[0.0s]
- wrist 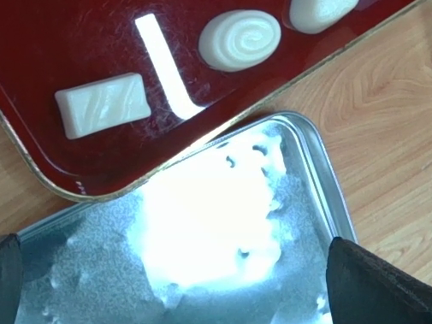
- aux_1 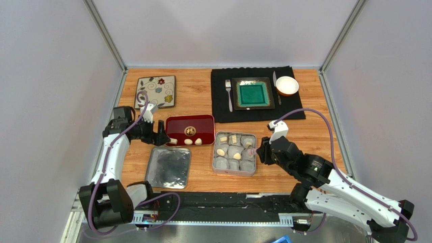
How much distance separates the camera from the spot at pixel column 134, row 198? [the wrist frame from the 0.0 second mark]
about 25.0 cm

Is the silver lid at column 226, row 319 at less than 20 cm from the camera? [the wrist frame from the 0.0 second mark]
no

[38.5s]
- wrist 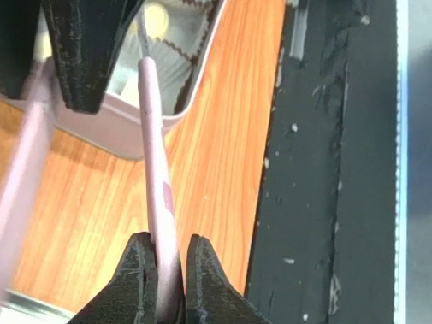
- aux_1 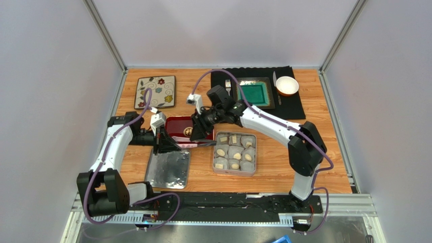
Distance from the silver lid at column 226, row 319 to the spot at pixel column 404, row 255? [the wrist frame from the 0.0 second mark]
about 11.4 cm

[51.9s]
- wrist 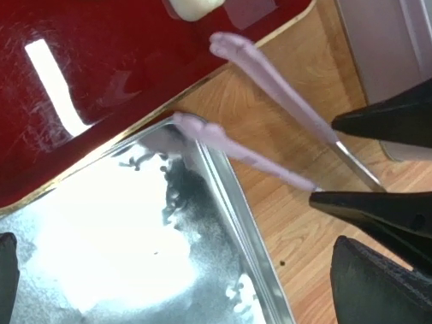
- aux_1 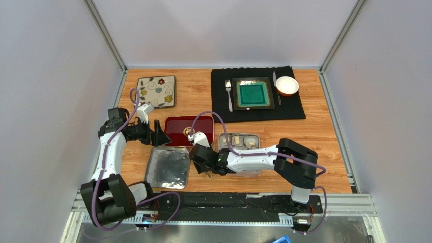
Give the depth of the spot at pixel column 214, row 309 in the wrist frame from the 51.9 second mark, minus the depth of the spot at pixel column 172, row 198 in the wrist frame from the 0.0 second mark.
4.4 cm

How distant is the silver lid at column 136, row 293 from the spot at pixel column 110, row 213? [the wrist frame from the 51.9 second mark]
about 4.3 cm

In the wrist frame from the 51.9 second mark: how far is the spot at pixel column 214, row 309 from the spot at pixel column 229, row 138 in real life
about 9.4 cm

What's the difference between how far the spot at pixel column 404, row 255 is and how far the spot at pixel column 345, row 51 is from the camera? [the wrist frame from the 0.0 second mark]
about 5.1 cm

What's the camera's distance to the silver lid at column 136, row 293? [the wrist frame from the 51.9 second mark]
about 27.5 cm

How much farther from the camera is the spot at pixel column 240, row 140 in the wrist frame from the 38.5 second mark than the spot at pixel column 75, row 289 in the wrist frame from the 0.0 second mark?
16.0 cm

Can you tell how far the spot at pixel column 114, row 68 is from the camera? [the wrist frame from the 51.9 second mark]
about 26.6 cm

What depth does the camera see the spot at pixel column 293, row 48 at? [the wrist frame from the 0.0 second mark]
about 27.5 cm

